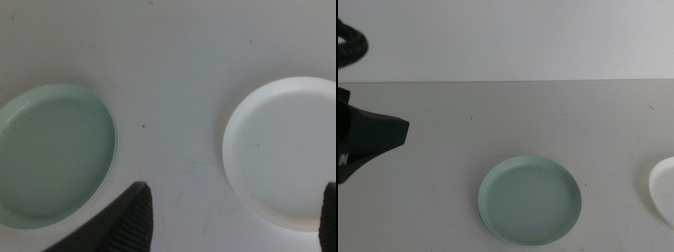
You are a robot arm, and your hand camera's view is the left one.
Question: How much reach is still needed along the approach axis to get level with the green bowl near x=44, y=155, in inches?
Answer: Around 12.0 inches

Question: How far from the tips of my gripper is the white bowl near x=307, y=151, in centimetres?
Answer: Around 31.3 centimetres

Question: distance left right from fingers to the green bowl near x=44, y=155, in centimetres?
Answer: 23.2 centimetres to the left

